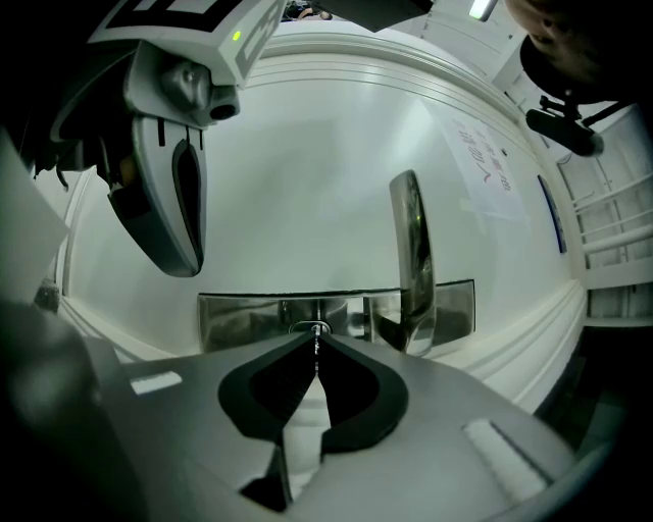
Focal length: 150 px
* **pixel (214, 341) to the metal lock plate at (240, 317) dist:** 4.7 cm.
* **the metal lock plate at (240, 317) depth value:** 14.2 cm.
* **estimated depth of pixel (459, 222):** 17.2 cm.
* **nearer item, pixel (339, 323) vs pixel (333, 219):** Pixel (339, 323).
